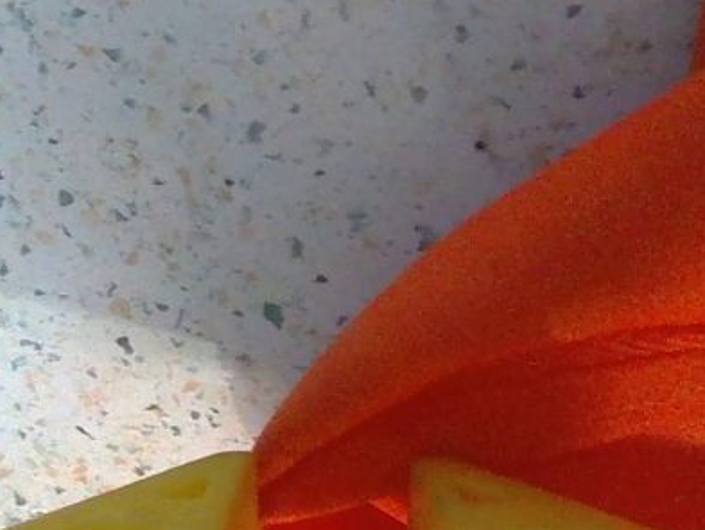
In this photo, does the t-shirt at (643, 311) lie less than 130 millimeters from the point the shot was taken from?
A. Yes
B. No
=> A
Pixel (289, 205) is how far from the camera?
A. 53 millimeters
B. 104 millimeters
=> B
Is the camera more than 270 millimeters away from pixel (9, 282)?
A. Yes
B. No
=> B
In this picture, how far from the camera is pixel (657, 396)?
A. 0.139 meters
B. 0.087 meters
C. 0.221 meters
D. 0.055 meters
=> B
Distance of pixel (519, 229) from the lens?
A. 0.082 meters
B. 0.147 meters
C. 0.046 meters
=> A
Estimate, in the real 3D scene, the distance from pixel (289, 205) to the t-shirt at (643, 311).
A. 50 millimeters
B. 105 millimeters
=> A
